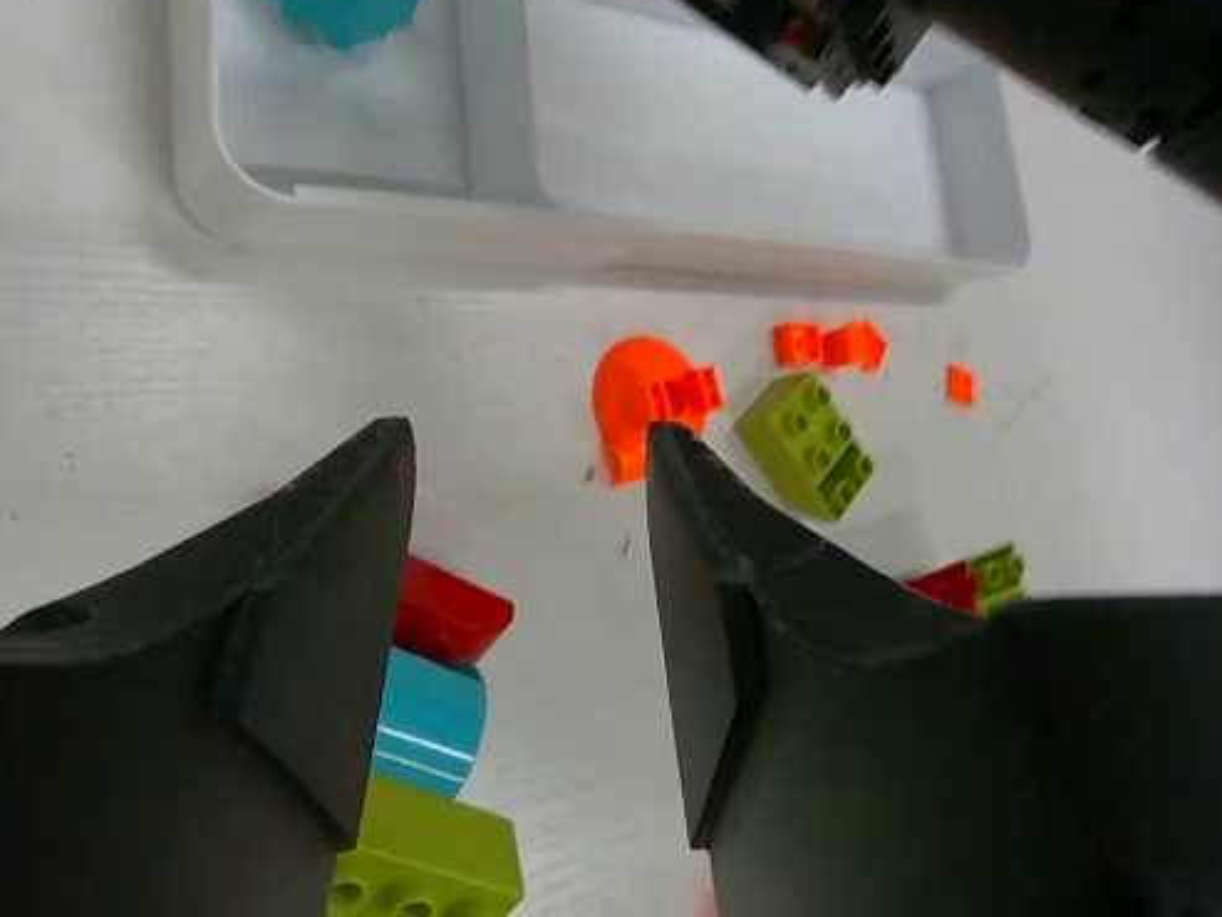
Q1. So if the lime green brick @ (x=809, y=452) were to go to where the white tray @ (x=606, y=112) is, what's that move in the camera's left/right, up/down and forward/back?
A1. Left 0.072 m, then up 0.121 m, then forward 0.000 m.

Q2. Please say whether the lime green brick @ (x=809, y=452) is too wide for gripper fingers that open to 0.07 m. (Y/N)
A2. N.

